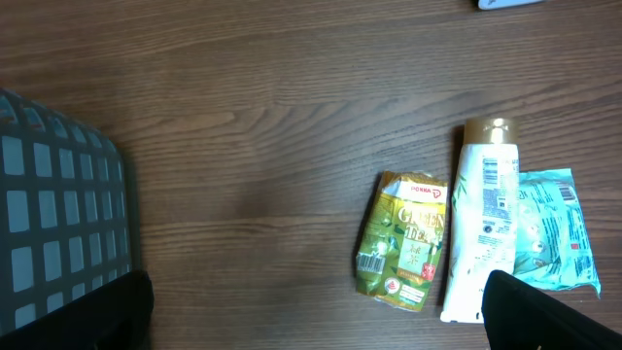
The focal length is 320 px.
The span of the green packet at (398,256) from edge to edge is 75 mm.
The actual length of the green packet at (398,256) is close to 128 mm.
